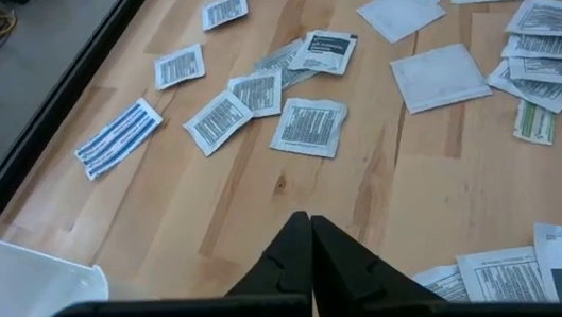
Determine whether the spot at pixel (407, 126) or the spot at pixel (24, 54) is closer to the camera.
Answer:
spot at pixel (407, 126)
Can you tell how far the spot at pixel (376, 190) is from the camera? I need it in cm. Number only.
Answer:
25.0
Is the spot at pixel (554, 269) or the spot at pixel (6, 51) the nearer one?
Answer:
spot at pixel (554, 269)
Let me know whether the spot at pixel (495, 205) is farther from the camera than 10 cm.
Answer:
Yes
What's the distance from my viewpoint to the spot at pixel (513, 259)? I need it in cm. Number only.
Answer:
20.1
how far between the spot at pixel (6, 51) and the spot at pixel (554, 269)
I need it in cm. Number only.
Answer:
292.8
